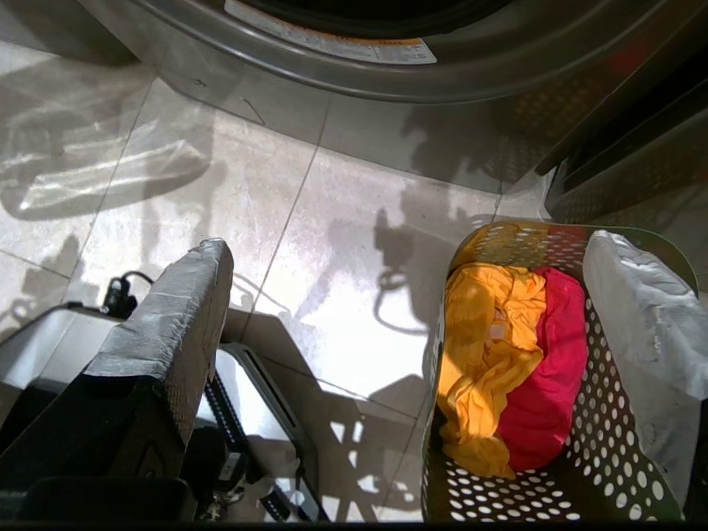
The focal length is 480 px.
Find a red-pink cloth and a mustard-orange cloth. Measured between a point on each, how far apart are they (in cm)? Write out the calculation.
Red-pink cloth: at (549, 384), depth ≈ 69.6 cm
Mustard-orange cloth: at (485, 354), depth ≈ 72.4 cm
Difference across the image ≈ 9.7 cm
Depth difference = 72.4 - 69.6 = 2.8 cm
Straight-line distance = √(difference across the image² + depth difference²) = √(9.7² + 2.8²) = 10.1 cm
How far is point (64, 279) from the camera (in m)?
0.85
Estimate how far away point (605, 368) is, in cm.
66.5
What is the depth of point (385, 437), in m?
0.81
